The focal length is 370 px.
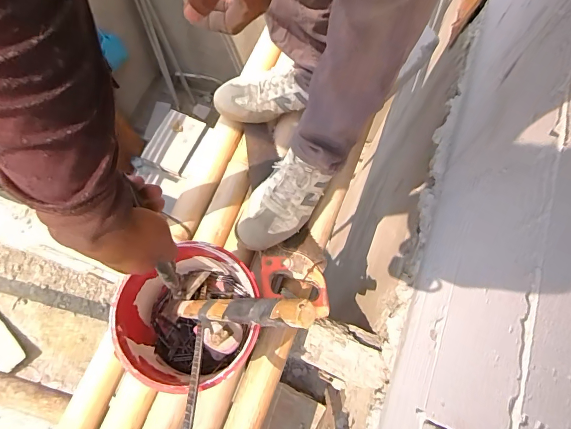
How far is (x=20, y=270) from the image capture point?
128.5 centimetres

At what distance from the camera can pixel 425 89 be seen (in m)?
1.363

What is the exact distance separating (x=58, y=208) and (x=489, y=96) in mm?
744

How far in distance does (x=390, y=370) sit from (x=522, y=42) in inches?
24.98

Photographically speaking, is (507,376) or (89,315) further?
(89,315)

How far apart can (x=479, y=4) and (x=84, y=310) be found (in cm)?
154.5

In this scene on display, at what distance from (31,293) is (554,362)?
1.450 metres

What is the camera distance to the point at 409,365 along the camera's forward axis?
61.4cm

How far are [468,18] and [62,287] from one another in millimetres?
1556

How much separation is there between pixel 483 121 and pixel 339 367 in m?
0.546

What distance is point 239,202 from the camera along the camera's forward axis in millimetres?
737

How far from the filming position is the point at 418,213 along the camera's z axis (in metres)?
0.857

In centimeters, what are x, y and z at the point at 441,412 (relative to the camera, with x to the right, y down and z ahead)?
(18.9, 23.8, 45.2)

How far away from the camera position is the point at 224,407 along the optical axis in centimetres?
61.2

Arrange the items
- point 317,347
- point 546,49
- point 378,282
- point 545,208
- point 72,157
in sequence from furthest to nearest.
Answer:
point 378,282
point 317,347
point 546,49
point 545,208
point 72,157

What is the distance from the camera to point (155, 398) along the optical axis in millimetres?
624

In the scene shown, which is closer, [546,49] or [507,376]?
[507,376]

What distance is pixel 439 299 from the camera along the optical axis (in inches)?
23.38

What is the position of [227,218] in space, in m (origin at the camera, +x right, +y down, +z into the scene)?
(-0.112, 0.008, 0.718)

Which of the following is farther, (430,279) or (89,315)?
(89,315)

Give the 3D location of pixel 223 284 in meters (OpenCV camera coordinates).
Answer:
(-0.110, 0.123, 0.662)

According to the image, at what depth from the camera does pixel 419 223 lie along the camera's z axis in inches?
32.85

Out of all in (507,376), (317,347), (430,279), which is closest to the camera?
(507,376)
